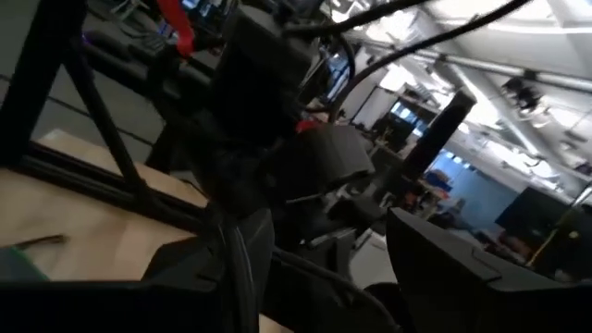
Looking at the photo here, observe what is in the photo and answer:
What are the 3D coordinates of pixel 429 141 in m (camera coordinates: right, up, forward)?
(0.773, 0.160, 1.770)

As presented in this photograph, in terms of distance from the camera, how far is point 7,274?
0.31 metres

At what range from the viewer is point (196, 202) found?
2.304 feet

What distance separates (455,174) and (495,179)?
57.1 centimetres

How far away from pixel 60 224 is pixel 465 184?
534.8 centimetres

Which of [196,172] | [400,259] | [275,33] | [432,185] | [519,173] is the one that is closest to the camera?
[400,259]

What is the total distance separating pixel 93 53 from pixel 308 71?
854 millimetres

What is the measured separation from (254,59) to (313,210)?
98 mm

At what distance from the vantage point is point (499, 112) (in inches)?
173.59

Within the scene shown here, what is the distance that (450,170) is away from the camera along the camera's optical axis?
16.436 ft

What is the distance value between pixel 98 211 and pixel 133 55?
57.8 cm

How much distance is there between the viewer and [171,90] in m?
0.90

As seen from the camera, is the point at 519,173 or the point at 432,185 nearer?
the point at 519,173

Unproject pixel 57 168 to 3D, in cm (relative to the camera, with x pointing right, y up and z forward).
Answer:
(-42.5, -0.1, 52.2)

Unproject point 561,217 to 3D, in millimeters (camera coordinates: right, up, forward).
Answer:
(1914, -362, 2161)

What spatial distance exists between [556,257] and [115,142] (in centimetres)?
275.2

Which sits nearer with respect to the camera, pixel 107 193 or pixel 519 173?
pixel 107 193

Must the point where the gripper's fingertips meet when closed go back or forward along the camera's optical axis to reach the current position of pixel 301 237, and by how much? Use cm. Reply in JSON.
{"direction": "forward", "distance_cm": 6.9}

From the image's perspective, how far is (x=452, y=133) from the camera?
1738 millimetres

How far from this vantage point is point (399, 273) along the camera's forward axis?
3.61 inches

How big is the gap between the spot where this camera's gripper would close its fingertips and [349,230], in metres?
0.12

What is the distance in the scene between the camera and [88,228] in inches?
18.62

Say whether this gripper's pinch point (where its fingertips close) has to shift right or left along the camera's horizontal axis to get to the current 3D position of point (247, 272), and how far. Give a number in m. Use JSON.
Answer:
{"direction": "left", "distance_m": 0.024}

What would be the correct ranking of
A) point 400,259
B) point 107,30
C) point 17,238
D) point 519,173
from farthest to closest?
1. point 519,173
2. point 107,30
3. point 17,238
4. point 400,259

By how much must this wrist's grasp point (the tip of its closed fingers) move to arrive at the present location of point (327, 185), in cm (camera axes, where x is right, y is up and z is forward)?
(0.5, 0.9, 5.1)

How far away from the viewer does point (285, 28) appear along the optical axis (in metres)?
0.17
